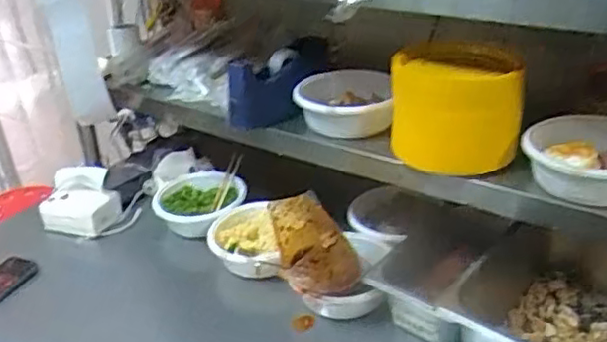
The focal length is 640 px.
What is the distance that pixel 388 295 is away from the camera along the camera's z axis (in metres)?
0.893

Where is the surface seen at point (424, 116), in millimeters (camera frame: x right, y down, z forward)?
(168, -76, 893)

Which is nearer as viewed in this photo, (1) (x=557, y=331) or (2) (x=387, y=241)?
(1) (x=557, y=331)

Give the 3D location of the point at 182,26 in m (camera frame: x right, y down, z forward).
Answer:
(-0.300, -0.361, 1.614)

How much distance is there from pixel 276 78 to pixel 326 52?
19.0cm

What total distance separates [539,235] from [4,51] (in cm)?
237.9

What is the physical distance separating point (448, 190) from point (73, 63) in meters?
0.752

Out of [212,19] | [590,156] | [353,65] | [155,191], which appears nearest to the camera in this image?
[590,156]

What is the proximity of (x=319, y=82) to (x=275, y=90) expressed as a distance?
0.347ft

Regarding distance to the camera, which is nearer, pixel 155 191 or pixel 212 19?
pixel 155 191

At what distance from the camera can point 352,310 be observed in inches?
36.90

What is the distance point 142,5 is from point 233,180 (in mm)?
564

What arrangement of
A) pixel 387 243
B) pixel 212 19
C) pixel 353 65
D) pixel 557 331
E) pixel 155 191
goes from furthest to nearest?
1. pixel 212 19
2. pixel 155 191
3. pixel 353 65
4. pixel 387 243
5. pixel 557 331

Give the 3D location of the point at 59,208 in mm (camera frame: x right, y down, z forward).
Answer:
(-482, 75, 1269)

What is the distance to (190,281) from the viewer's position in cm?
121.2

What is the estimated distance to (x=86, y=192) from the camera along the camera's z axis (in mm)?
1269

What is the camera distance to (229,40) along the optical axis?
1.459m

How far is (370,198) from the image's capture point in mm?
1155

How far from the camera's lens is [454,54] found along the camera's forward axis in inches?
36.54

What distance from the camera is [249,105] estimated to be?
1.086 metres

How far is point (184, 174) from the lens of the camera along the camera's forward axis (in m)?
1.331

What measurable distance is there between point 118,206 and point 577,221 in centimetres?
85.3
